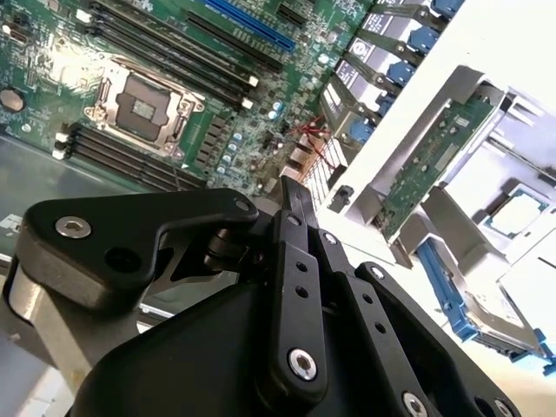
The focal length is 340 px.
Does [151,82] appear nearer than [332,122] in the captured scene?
No

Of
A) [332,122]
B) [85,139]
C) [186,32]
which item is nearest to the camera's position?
[332,122]

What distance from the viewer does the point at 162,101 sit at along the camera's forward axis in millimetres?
322

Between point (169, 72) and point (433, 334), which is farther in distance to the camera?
point (169, 72)

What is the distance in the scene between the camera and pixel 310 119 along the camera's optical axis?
0.334m

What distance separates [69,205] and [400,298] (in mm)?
94

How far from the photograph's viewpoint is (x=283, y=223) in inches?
4.42

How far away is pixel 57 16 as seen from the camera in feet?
0.951

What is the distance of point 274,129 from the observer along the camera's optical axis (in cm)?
33.8

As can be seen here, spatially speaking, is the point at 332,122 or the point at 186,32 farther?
the point at 186,32

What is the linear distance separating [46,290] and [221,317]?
0.035 m

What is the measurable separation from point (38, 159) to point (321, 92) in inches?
11.29

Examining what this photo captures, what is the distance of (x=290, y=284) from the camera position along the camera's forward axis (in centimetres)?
8.1

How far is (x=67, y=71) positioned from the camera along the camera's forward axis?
312mm

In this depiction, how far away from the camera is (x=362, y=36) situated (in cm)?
28.0

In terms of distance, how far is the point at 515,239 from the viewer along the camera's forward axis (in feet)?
1.425

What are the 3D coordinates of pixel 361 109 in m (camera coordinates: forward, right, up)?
(0.220, 0.054, 0.064)

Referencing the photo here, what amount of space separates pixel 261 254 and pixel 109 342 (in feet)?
0.168

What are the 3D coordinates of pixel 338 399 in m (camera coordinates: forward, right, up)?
(0.066, 0.012, -0.037)

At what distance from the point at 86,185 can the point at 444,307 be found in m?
0.371

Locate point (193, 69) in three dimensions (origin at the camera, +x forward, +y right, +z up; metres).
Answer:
(0.308, -0.076, 0.124)

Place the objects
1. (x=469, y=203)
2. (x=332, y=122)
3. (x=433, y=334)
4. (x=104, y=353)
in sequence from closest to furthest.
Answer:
(x=104, y=353) < (x=433, y=334) < (x=332, y=122) < (x=469, y=203)

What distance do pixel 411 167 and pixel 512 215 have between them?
15.3cm
